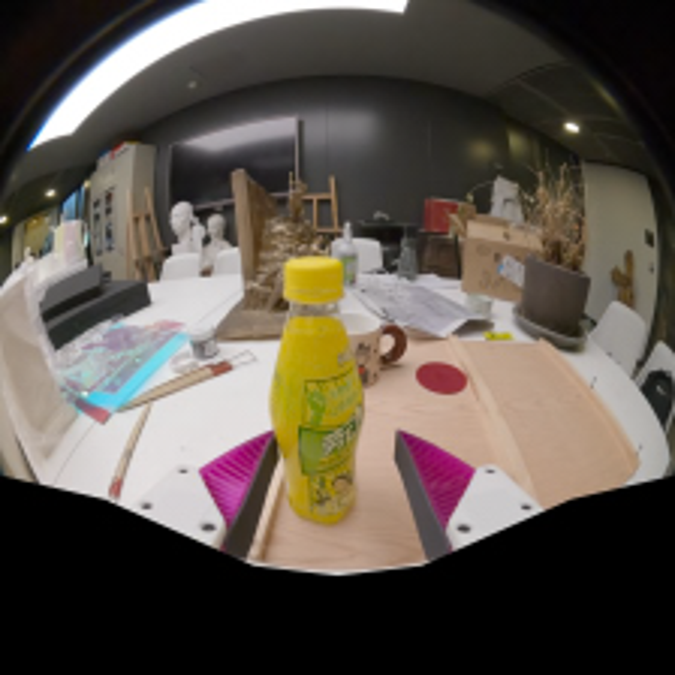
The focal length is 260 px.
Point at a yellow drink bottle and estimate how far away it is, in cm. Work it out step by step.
Position in the image: (317, 396)
Opposite edges: (272, 390), (360, 390)
Span in the image = 360 − 272 = 88 px
Physical span ≈ 5.0 cm
Distance from the camera = focal length × physical span / span in the image = 260 × 5.0 / 88 = 14.8 cm
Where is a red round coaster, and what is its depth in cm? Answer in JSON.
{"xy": [438, 378], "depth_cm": 41.9}
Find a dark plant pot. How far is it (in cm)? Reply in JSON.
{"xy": [552, 299], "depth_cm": 49.4}
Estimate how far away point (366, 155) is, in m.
2.06
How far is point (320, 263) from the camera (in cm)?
12.8
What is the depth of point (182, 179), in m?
2.05
